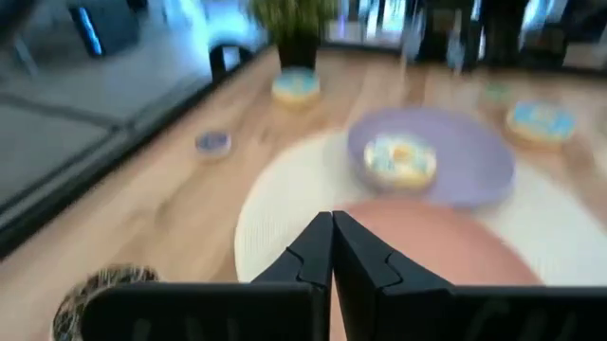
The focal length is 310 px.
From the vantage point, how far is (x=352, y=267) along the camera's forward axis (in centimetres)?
7.5

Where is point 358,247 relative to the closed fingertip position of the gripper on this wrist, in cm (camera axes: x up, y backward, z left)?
(0.1, 3.4, -0.3)

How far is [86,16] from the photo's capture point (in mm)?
2668

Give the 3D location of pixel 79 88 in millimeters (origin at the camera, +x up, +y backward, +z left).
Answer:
(663, -2360, 1760)

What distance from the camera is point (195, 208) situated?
332 millimetres

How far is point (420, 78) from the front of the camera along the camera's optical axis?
591mm

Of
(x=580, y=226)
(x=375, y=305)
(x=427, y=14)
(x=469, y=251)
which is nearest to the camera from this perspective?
(x=375, y=305)

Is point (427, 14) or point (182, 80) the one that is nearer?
point (427, 14)

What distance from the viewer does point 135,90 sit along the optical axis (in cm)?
232.5

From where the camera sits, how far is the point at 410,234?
29.1 cm

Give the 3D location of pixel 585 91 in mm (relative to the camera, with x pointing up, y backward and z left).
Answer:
(148, -546, -502)

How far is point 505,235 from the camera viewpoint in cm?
30.1

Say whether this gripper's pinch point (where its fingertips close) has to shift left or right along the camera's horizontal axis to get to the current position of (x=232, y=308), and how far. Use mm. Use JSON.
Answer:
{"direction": "left", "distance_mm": 18}

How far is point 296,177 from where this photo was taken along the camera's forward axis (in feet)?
1.200

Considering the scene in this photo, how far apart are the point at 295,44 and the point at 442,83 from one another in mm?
283

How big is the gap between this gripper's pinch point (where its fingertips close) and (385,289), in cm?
5.3

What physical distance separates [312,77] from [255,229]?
316mm

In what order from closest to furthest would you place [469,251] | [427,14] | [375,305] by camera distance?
1. [375,305]
2. [469,251]
3. [427,14]

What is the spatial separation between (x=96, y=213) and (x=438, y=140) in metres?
0.427

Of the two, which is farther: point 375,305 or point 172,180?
point 172,180

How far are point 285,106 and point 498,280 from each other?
1.235 feet

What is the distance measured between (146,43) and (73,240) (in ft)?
11.476

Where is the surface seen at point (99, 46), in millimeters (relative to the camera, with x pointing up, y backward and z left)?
(1192, -2849, 1938)

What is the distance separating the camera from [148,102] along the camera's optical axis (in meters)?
2.164

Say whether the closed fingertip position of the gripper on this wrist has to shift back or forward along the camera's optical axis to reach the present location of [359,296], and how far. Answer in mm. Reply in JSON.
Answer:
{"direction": "back", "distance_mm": 39}

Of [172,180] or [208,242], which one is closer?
[208,242]

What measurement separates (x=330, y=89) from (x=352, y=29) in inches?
11.76
